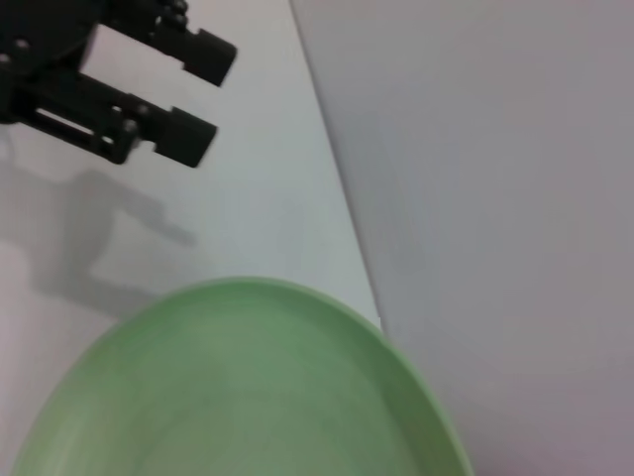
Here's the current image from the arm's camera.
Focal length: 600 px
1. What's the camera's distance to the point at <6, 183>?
0.371m
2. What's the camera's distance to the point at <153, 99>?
0.472m
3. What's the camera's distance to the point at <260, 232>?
0.486m
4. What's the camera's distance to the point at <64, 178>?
0.397m
